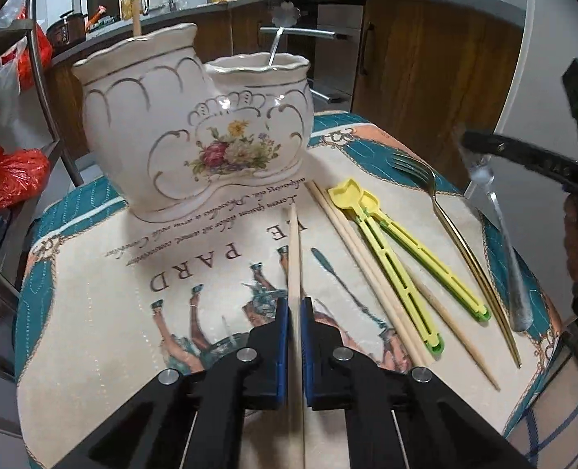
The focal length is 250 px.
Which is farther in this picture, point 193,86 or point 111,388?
point 193,86

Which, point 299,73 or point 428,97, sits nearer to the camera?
point 299,73

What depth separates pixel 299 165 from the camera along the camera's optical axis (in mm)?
216

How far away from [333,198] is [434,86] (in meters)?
0.44

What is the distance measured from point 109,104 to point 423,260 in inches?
8.47

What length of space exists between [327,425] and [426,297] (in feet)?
0.31

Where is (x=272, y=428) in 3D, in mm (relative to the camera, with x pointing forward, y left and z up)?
(88, 8, -87)

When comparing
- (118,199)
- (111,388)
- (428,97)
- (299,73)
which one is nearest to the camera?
(111,388)

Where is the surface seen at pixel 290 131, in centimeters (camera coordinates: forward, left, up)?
(16.8, -0.1, 7.3)

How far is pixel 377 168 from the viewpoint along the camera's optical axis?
8.99 inches

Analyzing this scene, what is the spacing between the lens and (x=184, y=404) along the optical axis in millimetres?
59

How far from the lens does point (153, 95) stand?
10.5cm

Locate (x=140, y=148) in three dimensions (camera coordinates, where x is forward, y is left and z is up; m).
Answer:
(0.119, 0.085, 0.050)

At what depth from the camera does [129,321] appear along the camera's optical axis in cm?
12.1

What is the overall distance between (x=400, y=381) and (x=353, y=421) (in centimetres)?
2.5

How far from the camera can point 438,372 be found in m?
0.10

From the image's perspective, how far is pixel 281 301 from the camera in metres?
0.12

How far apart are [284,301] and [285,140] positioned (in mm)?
113

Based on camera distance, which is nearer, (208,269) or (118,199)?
(208,269)

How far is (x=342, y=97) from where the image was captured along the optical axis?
662 mm

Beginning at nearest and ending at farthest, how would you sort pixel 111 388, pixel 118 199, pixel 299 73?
pixel 111 388
pixel 299 73
pixel 118 199

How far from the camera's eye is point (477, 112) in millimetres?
334

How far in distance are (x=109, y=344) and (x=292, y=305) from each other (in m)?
0.11
